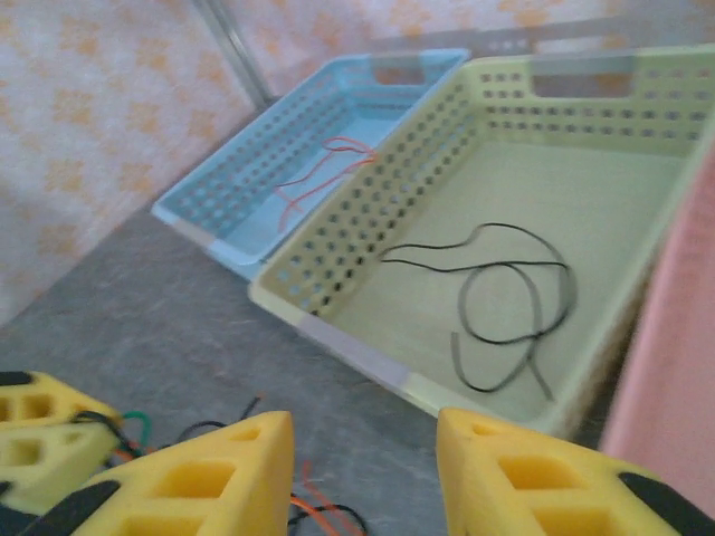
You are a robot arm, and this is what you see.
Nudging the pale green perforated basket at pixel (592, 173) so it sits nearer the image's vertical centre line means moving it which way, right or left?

left

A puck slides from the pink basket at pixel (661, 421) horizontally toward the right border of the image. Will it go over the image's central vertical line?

no

